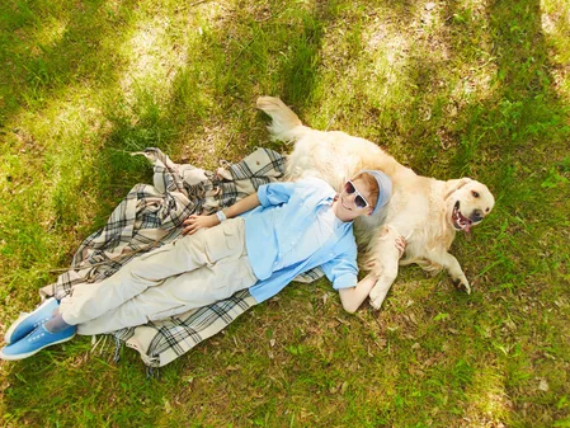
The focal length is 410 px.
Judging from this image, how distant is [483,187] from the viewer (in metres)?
3.52

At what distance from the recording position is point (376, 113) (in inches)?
173

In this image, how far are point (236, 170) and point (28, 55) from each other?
269 cm

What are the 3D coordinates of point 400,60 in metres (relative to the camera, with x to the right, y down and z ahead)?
(1.28, -1.70, 4.52)

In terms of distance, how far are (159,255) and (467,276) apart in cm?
284

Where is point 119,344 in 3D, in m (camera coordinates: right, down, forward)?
(-1.37, 1.09, 3.43)

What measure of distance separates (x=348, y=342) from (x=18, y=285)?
298 centimetres

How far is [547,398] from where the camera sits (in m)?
3.47

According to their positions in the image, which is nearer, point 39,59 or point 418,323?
point 418,323

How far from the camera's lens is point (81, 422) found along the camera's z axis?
3285mm

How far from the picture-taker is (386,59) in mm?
4530

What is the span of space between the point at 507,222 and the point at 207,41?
368cm

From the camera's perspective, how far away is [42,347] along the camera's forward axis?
3.32 m

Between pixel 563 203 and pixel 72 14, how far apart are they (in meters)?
5.63

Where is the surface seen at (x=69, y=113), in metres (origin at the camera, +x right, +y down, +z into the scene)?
(-2.24, -1.04, 4.28)

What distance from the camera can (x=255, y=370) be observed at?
355 cm

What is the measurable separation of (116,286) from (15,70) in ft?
9.43

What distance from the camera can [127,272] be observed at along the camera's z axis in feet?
10.9

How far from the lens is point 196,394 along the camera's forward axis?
3.44 metres

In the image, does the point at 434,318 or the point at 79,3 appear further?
the point at 79,3

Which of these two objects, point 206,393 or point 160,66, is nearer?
point 206,393
